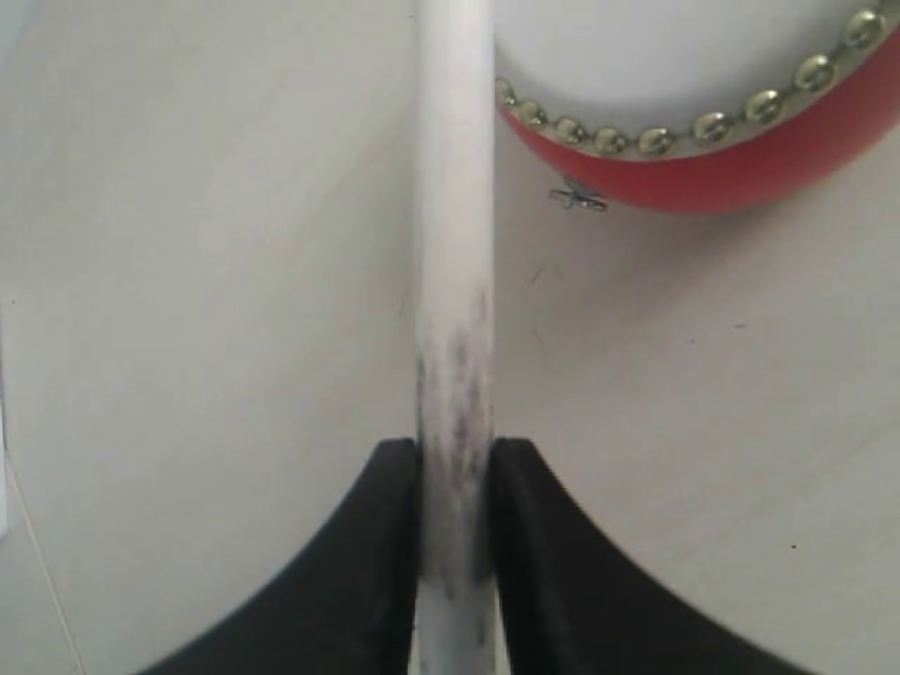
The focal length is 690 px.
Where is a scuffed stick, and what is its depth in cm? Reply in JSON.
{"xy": [453, 211], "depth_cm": 10.5}
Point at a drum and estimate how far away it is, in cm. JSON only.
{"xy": [703, 175], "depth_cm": 18.1}
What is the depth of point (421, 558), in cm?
10.7
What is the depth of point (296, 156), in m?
0.367
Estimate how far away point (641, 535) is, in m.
0.270
